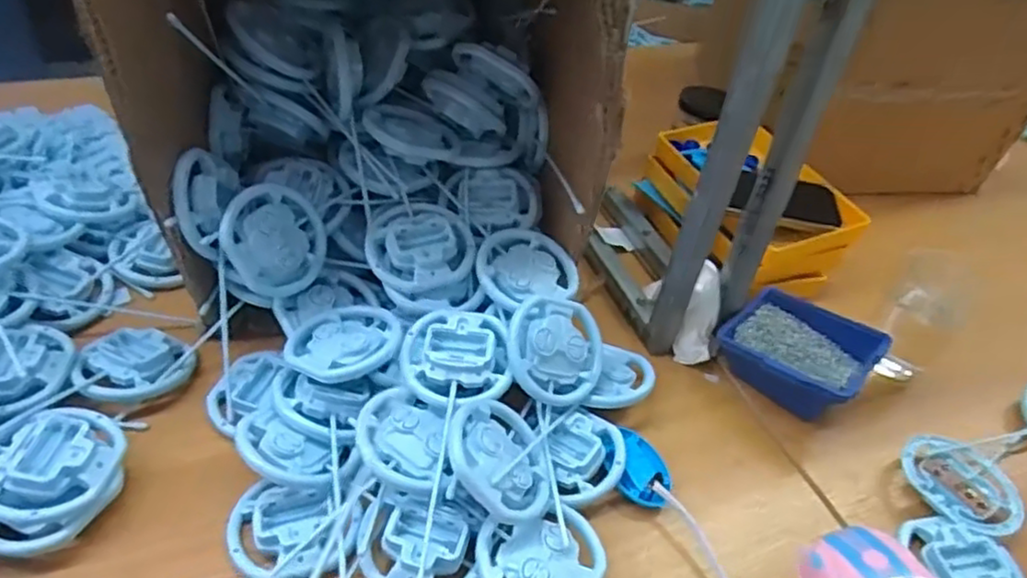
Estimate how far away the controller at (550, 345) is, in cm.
61.5
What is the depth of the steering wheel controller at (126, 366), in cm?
62.8
